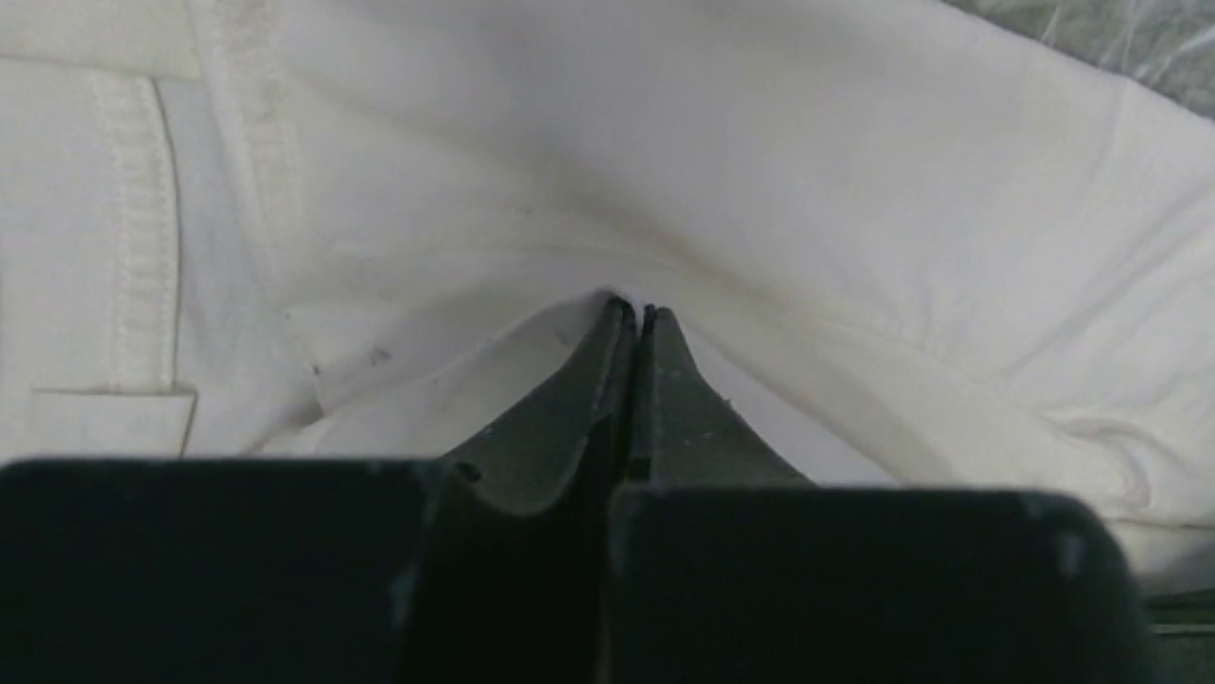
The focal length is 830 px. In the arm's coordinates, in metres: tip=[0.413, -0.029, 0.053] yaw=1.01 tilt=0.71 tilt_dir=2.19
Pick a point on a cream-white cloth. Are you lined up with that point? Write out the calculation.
Cream-white cloth: pixel (379, 79)
Spot straight below the gripper: (602, 270)
Error right in the image ≈ -0.043 m
Error up in the image ≈ 0.042 m
Image right, in the arm's axes = (cos(yaw), sin(yaw)) = (cos(1.01), sin(1.01)) = (0.532, 0.847)
Image up, in the arm's axes = (-sin(yaw), cos(yaw)) = (-0.847, 0.532)
Move = error right × image right + error up × image up = -0.043 × (0.532, 0.847) + 0.042 × (-0.847, 0.532) = (-0.058, -0.014) m
New position = tip + move = (0.413, -0.029) + (-0.058, -0.014) = (0.355, -0.043) m
Distance to move = √((-0.058)² + (-0.014)²) = 0.060 m
Lined up (within 0.02 m)? 0.060 ≥ 0.02, so no
